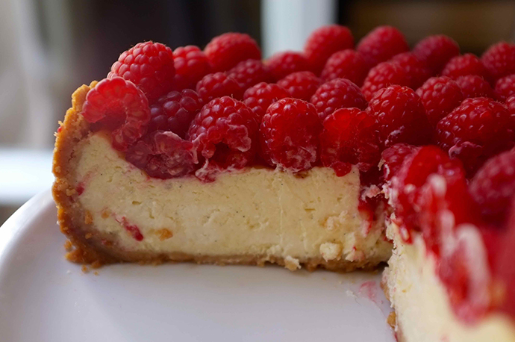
the fresh raspberry at (223, 136) physical width (metres)	0.019
measured depth of the fresh raspberry at (223, 136) (metres)	0.206
d(the fresh raspberry at (223, 136), the cheesecake filling at (228, 210)) (metres)	0.028
